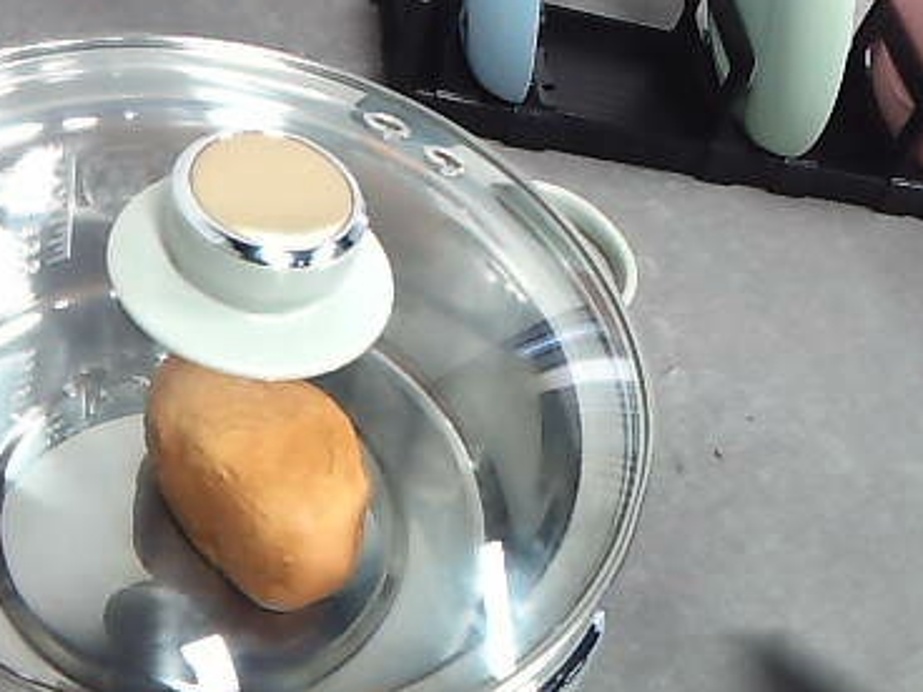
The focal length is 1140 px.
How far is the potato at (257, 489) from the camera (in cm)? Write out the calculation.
True span: about 6.7 cm
Edges: (156, 471), (366, 510)
Span in pixels = sqrt((366 - 156)^2 + (510 - 471)^2) = 214 px
Depth = focal length * true span / span in pixels = 1140 * 6.7 / 214 = 35.7 cm
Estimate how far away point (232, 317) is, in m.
0.273
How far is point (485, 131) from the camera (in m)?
0.631
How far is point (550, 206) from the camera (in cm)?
38.8
